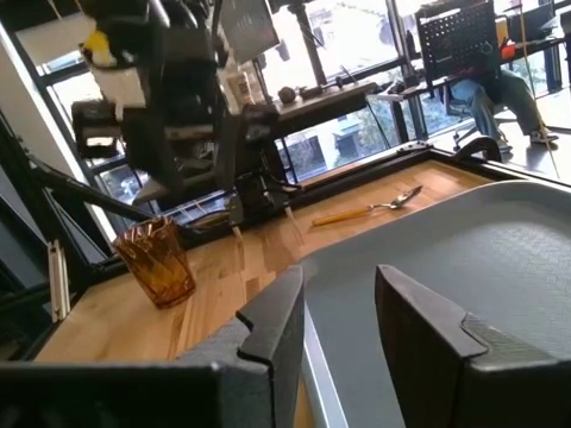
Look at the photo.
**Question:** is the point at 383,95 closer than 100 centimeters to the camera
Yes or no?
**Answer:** no

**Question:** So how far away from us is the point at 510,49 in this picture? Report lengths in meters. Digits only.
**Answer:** 2.247

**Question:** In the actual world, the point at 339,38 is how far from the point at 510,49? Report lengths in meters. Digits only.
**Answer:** 1.527

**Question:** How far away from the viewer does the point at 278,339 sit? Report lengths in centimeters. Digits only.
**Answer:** 6.4

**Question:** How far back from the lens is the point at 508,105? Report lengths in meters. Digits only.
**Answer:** 2.668

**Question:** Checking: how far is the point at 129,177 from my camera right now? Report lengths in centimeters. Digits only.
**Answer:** 356.4

